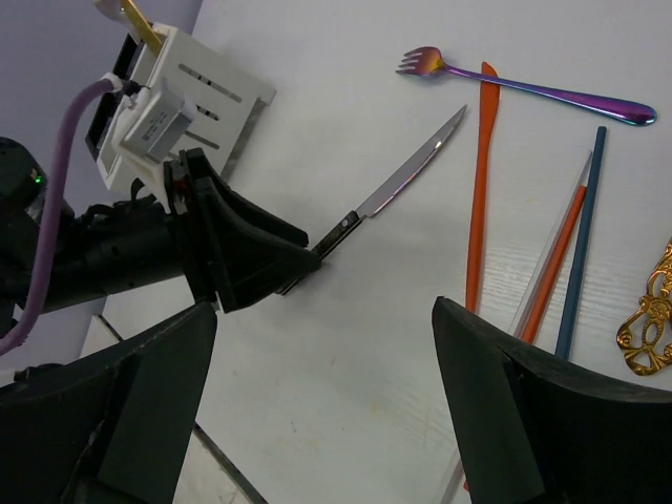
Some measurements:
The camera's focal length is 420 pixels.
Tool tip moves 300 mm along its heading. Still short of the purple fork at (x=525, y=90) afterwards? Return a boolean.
false
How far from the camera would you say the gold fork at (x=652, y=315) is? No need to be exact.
196 mm
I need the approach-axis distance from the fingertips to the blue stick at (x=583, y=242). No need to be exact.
70 mm
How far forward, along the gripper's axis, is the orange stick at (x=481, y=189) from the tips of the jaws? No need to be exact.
131 mm
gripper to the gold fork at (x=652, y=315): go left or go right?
right
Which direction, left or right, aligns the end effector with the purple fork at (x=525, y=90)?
right
